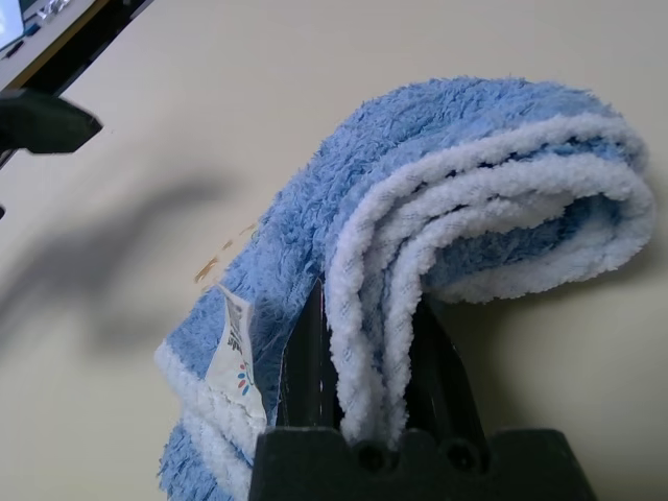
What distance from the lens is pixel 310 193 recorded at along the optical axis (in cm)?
12.2

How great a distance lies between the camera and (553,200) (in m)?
0.10

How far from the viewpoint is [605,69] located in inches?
5.35

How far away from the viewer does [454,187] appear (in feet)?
0.31

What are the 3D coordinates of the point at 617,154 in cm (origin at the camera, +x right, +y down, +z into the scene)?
(6.7, -2.2, 9.4)

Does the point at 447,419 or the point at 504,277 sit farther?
the point at 504,277

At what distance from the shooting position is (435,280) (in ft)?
0.35

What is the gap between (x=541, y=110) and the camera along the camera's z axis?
0.10 meters

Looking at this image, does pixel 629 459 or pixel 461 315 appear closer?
pixel 629 459

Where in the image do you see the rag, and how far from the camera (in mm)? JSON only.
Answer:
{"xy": [492, 198], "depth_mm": 100}

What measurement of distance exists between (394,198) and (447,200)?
13mm

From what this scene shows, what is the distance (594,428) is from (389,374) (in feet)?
0.15

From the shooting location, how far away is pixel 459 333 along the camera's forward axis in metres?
0.12

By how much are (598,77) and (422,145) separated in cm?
8.3

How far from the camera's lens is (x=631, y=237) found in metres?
0.10

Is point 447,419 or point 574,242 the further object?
point 574,242

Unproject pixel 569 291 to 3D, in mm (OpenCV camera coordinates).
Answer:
(64, 11, 109)
